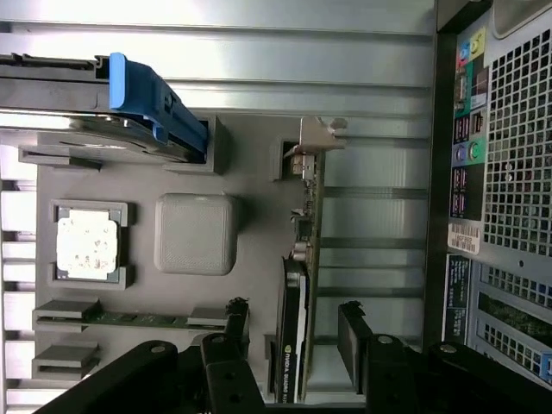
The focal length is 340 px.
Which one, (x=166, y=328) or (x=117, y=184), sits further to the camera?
(x=117, y=184)

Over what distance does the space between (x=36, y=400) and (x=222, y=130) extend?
0.27m

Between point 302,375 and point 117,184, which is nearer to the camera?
point 302,375

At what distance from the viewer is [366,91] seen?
10.21 inches

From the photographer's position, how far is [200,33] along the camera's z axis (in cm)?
25.7

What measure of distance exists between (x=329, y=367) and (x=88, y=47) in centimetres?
31.5

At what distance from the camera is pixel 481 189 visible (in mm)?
214

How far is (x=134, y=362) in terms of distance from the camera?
0.09m

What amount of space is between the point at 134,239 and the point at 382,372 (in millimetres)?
221

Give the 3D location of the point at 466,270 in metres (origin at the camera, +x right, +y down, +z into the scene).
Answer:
(0.143, 0.044, 0.252)

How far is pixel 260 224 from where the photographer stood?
261 millimetres

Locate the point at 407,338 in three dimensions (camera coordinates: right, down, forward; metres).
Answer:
(0.106, 0.102, 0.270)

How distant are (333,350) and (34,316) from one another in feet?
0.74

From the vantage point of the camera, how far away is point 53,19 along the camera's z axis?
0.26 m

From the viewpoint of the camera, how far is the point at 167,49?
257 millimetres

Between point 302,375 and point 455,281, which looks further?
point 455,281

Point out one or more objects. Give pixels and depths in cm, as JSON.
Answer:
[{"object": "blue handle", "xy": [146, 95], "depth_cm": 10.8}, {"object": "gpu", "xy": [295, 329], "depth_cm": 18.8}, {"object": "grey parts tray", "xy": [249, 172], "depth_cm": 25.9}, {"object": "narrow memory stick", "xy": [137, 320], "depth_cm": 24.5}, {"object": "hard drive", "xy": [130, 128], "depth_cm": 12.0}, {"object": "processor", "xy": [86, 241], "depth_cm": 24.4}]

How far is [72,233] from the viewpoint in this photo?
0.24 m
